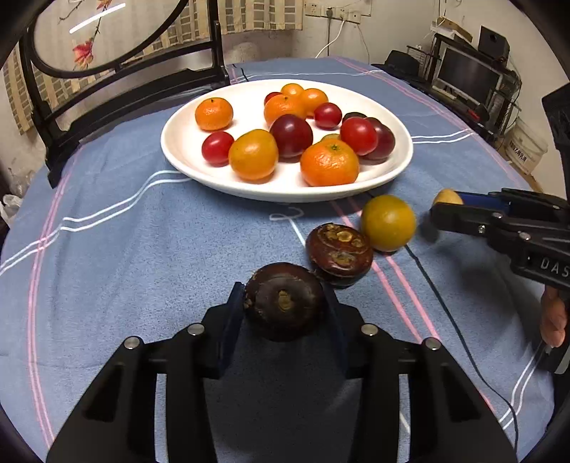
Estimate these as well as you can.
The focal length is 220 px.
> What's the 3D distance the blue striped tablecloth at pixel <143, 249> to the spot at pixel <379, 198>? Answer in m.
approx. 0.171 metres
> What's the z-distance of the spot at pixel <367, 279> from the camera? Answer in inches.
approx. 5.2 inches
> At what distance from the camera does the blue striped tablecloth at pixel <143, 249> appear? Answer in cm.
approx. 13.9 centimetres
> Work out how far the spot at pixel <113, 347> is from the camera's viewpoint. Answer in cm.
approx. 9.7 centimetres
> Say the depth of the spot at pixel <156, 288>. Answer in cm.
approx. 12.4 centimetres
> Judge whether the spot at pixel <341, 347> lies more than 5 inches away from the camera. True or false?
false
